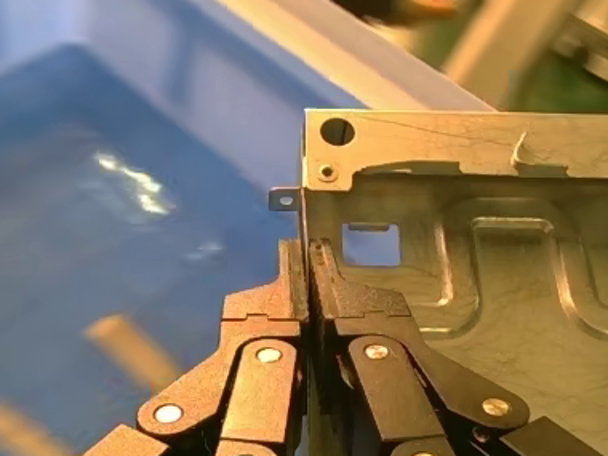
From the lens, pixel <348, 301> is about 13.1 cm away.
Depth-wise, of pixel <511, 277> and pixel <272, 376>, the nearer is pixel <272, 376>.
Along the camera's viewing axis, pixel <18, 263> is 29.7 cm out.
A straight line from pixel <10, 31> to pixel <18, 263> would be 13.4 cm long.
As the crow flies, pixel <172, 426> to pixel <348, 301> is 4.6 cm.
